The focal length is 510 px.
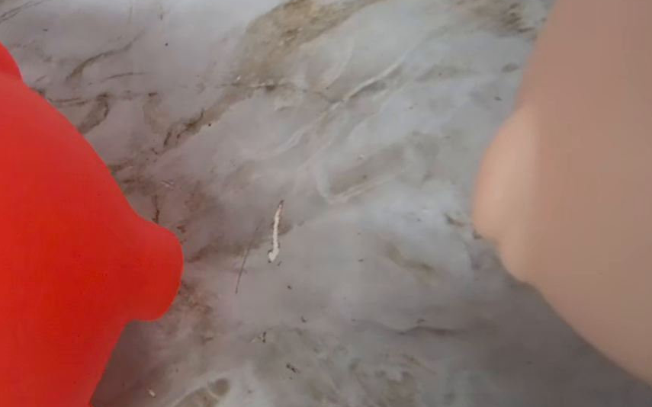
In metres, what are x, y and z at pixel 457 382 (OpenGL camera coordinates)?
(0.033, -0.046, -0.155)

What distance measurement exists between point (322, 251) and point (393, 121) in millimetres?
45

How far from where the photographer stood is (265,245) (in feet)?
0.56

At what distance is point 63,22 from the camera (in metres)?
0.21

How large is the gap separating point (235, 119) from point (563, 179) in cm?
11.3

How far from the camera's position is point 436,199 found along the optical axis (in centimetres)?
17.1

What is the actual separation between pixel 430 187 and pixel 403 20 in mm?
56

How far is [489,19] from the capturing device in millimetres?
188

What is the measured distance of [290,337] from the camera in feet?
0.53

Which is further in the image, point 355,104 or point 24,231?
point 355,104

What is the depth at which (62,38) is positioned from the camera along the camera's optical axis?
0.21m

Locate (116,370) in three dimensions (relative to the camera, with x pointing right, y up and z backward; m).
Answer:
(-0.071, -0.054, -0.162)

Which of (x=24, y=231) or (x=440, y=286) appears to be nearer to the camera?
(x=24, y=231)

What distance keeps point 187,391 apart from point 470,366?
0.08 meters

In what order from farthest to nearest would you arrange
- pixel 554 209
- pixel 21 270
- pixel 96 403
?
1. pixel 96 403
2. pixel 554 209
3. pixel 21 270

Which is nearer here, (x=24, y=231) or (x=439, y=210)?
(x=24, y=231)

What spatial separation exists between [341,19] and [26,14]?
0.14 metres

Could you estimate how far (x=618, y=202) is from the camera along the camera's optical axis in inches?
3.79

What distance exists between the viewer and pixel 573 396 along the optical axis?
0.499 ft

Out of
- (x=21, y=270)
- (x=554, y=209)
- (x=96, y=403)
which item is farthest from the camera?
(x=96, y=403)

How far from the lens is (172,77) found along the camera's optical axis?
0.20 metres

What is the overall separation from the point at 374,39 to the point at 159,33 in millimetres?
83

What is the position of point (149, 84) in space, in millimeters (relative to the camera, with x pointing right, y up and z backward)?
(-70, 45, -196)
